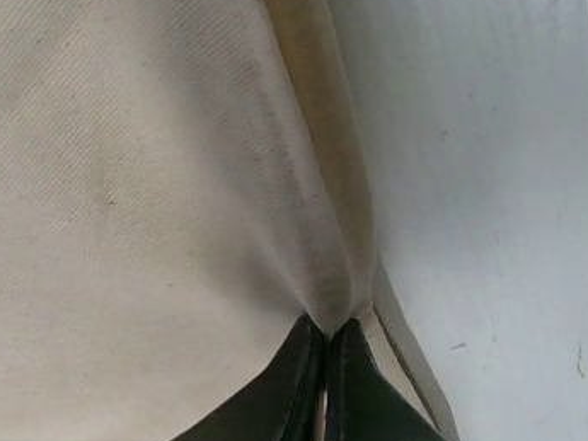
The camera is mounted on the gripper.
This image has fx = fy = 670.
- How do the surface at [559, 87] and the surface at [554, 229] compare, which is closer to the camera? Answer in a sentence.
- I'd say the surface at [559, 87].
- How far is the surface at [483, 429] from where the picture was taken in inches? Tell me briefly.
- 7.9 inches, roughly.
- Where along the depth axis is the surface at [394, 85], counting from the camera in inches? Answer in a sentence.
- It's about 4.9 inches away.
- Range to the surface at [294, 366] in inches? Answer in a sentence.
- I'd say 4.3 inches.
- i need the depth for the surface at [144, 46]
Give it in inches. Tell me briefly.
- 4.7 inches, roughly.
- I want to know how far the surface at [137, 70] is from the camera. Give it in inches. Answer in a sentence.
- It's roughly 4.8 inches from the lens.
